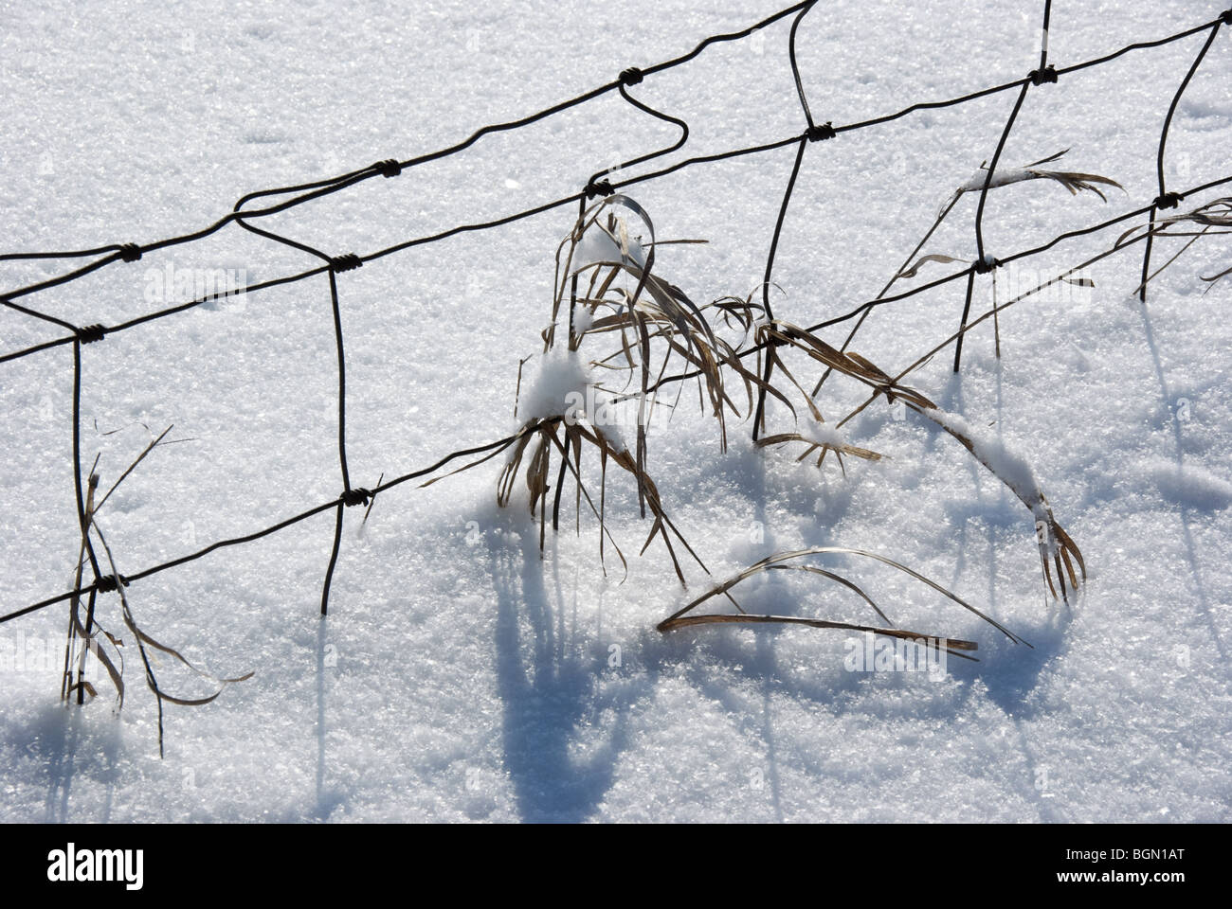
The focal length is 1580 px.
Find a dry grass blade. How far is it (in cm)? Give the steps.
Pixel: (813, 551)
Opposite edges: (663, 619), (1025, 642)
Size in the image = sqrt((1025 - 663)^2 + (642 - 619)^2) = 363 px
Physical size ≈ 19.9 cm
Distance from the camera = focal length * physical size / size in the image = 1580 * 19.9 / 363 = 86.6 cm
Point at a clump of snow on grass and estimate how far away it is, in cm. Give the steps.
Pixel: (997, 459)
Opposite edges: (925, 408), (1050, 520)
Size in the image = sqrt((1050 - 925)^2 + (520 - 408)^2) = 168 px
Physical size ≈ 9.5 cm
Distance from the camera = focal length * physical size / size in the image = 1580 * 9.5 / 168 = 89.3 cm
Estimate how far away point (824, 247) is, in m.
1.132
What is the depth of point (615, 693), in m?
0.846
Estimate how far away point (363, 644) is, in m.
0.865
